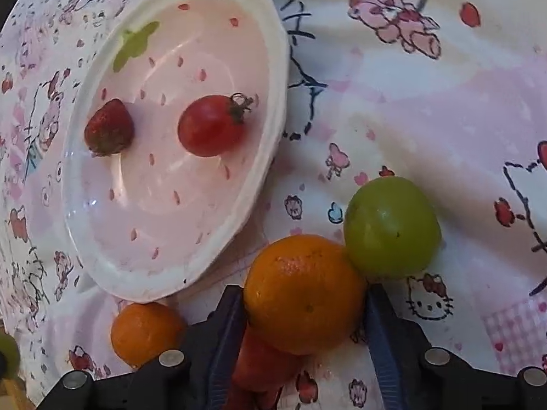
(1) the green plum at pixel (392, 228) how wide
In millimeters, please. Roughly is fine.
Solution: 30
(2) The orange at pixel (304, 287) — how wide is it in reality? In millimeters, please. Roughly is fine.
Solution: 40
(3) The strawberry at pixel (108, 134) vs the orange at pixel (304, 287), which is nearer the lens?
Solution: orange
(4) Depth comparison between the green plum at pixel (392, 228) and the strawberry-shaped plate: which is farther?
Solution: strawberry-shaped plate
